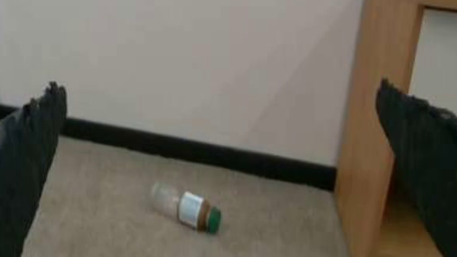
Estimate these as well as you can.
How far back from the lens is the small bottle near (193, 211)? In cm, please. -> approximately 84.5 cm
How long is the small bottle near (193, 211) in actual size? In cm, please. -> approximately 18.1 cm
